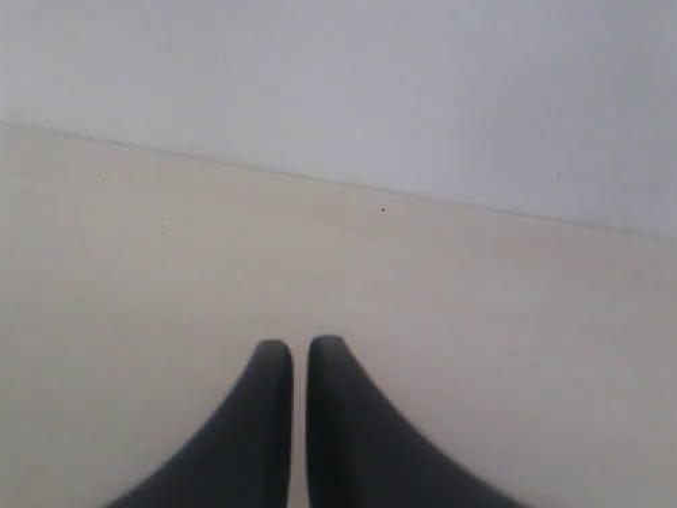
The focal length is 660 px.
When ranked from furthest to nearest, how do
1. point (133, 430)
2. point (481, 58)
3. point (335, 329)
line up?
point (481, 58) → point (335, 329) → point (133, 430)

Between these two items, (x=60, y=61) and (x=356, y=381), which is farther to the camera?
(x=60, y=61)

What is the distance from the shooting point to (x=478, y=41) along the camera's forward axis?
1.990ft

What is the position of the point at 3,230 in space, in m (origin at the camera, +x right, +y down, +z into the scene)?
(-0.273, -0.019, 0.531)

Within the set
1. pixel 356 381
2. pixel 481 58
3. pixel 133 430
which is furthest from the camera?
pixel 481 58

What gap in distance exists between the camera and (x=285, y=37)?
0.632 meters

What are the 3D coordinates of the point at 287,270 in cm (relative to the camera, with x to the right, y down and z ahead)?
(-4.1, 1.3, 53.3)

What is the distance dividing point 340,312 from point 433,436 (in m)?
0.128

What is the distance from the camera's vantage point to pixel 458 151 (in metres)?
0.662

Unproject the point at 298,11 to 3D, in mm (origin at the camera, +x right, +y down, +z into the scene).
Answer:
(-37, -226, 618)

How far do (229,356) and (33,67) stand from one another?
448mm

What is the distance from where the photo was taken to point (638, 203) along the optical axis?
659mm

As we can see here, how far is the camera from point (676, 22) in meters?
0.573

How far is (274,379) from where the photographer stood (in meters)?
0.097

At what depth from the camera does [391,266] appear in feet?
1.837

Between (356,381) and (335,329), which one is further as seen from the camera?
(335,329)

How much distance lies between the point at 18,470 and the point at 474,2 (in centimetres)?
50.3

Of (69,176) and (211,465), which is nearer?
(211,465)

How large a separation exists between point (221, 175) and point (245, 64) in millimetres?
114

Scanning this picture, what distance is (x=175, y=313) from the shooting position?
1.522ft

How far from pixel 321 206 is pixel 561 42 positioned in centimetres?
25.7

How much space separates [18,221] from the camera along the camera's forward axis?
0.547 meters

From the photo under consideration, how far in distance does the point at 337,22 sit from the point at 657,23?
0.271 m
